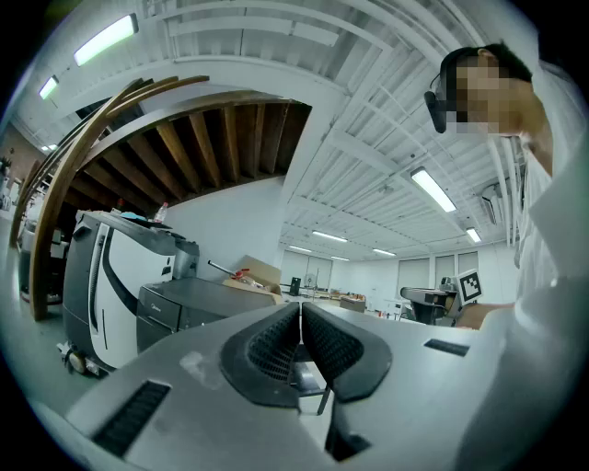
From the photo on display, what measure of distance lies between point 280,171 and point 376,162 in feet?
4.408

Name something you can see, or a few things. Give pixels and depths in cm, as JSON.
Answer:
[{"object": "dark washing machine", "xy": [189, 309], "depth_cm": 36.7}]

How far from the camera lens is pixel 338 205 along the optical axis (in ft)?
9.391

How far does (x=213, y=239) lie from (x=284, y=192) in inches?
53.35

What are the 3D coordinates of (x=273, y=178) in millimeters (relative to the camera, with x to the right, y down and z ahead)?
(-355, -907, 2094)

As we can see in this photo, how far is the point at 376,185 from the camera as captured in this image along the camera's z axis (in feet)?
6.448

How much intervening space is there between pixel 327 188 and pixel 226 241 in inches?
72.78

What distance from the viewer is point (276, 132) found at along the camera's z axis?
4.128 ft

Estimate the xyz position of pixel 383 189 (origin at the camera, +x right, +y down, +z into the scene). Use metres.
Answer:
(1.116, -0.592, 1.565)

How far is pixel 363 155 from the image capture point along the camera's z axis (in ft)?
4.369

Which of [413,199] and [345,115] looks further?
[413,199]

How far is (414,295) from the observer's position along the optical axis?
0.243 meters

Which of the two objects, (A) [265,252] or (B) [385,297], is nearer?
(A) [265,252]

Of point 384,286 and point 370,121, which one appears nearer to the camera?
point 370,121

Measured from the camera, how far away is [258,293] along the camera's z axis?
89.3 centimetres

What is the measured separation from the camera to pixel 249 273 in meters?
1.646

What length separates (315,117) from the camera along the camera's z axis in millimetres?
1010

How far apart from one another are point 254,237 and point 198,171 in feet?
3.654
